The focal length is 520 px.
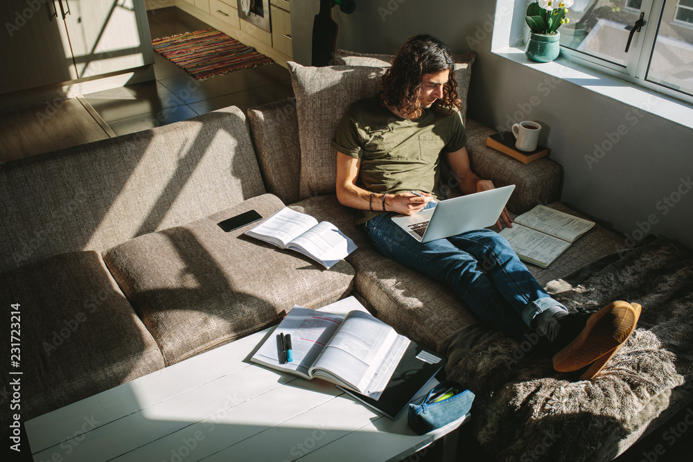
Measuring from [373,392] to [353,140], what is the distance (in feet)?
3.46

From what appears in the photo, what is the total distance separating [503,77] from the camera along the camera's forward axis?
2490mm

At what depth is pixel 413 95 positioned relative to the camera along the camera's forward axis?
2039mm

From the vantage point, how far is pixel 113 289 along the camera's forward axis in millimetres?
1836

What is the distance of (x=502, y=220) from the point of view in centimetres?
218

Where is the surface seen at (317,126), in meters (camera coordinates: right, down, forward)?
(-0.13, -0.45, 2.22)

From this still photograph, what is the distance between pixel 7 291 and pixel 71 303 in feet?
0.82

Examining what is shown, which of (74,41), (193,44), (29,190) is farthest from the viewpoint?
(193,44)

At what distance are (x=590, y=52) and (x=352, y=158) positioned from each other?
122 cm

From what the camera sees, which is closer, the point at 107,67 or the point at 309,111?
the point at 309,111

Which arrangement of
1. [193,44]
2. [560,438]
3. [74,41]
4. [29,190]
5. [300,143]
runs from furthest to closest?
[193,44] > [74,41] > [300,143] > [29,190] > [560,438]

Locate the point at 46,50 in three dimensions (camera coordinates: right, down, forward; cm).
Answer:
(-235, -141, 408)

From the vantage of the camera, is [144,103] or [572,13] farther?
[144,103]

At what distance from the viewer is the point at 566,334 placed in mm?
1528

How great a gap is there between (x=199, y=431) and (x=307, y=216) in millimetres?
1023

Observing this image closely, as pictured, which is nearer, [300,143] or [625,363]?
[625,363]

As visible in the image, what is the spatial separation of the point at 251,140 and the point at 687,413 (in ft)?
6.34

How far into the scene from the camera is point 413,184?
84.4 inches

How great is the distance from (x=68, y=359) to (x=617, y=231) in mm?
2121

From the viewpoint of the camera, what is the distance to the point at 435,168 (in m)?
2.26

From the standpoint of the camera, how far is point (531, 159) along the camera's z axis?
230cm

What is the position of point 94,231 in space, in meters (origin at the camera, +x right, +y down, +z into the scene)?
(-0.98, 0.00, 2.02)

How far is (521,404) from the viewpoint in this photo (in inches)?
56.6
